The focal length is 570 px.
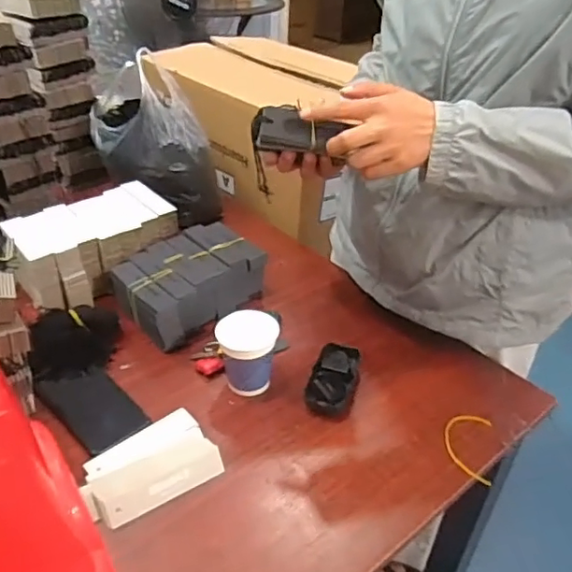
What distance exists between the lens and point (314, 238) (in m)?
1.108

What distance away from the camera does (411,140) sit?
58.4 centimetres

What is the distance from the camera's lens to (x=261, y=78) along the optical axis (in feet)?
3.918

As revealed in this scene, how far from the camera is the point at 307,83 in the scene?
3.868ft

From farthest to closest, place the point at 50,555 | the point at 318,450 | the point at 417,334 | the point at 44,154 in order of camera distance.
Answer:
the point at 44,154, the point at 417,334, the point at 318,450, the point at 50,555

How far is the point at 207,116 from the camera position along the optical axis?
1.139m

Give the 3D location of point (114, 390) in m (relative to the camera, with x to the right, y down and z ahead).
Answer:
(-0.216, 0.131, 0.720)

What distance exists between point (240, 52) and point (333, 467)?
3.202 ft

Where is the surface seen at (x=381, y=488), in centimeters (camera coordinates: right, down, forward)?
(10.3, 21.7, 61.4)

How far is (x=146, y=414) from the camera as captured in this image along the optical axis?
69.0 cm

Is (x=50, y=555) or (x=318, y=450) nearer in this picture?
(x=50, y=555)

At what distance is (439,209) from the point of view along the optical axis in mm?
689

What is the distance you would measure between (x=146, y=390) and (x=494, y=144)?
49.8 centimetres

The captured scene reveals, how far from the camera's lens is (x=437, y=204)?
0.686m

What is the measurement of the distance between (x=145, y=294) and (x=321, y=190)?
0.452m

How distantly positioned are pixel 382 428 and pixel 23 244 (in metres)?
0.547

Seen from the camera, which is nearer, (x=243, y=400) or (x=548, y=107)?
(x=548, y=107)

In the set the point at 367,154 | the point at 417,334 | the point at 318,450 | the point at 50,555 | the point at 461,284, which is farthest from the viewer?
the point at 417,334

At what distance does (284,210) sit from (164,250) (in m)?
0.303

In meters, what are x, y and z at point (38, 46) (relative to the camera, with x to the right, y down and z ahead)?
(-0.426, -0.413, 0.986)

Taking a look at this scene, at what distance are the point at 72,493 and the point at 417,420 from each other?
0.398 metres

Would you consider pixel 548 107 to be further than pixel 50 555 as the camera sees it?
Yes

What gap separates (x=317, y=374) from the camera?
0.720 metres
